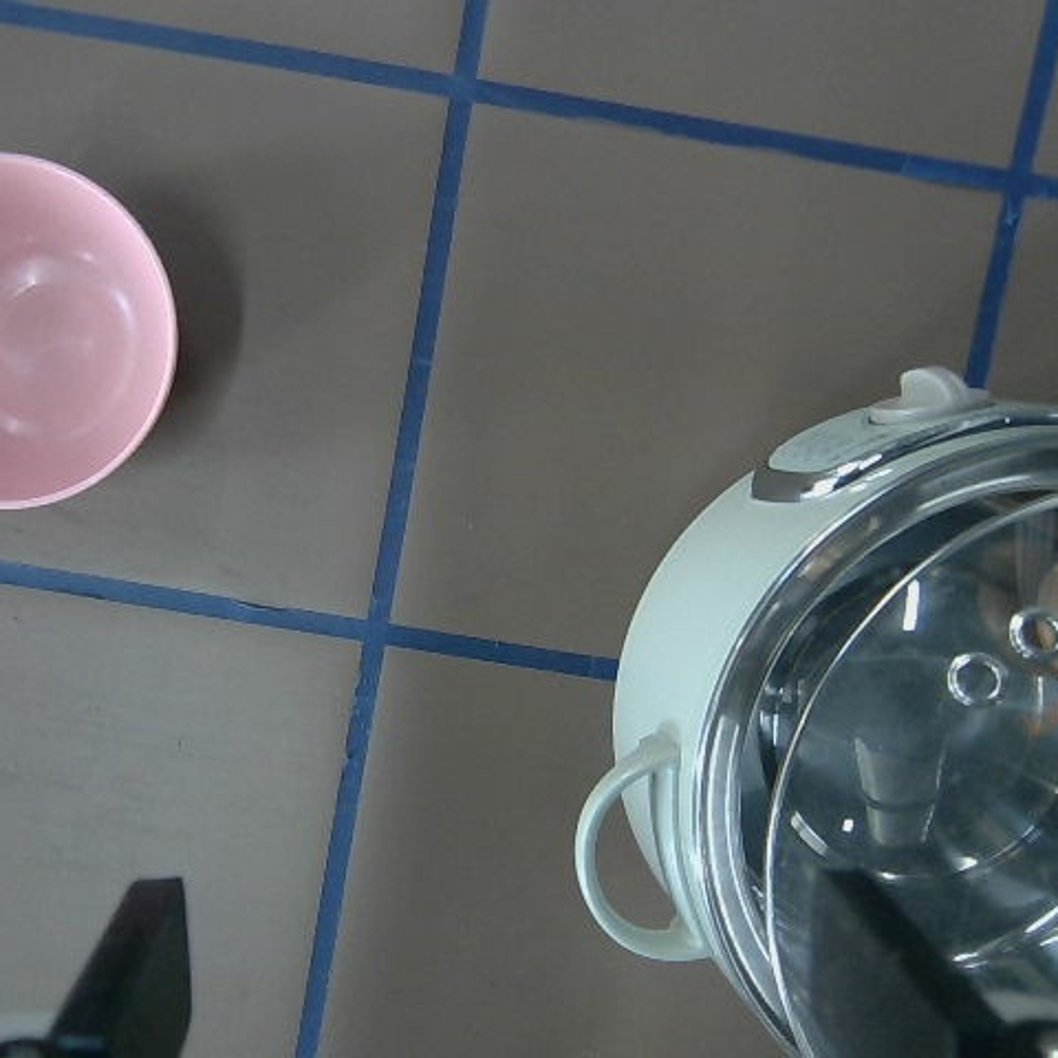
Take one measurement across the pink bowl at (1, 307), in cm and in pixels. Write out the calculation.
Physical size ~ 13.4 cm
Edges: (1, 155), (1, 508)
Size in pixels = 508 - 155 = 353 px
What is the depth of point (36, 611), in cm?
45.6
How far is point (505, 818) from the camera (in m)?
0.464
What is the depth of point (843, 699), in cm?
41.0
